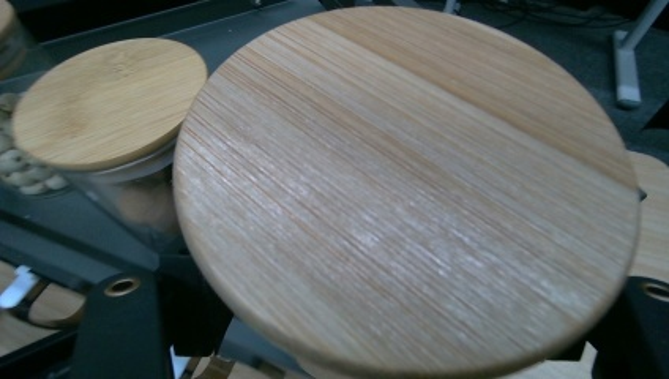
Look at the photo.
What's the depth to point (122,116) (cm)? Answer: Roughly 11.6 cm.
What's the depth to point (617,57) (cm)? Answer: Roughly 150.2 cm.
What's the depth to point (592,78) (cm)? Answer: Roughly 143.9 cm.
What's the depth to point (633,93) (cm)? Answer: Roughly 135.8 cm.
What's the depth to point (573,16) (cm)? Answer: Roughly 172.6 cm.
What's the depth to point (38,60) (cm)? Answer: Roughly 15.2 cm.
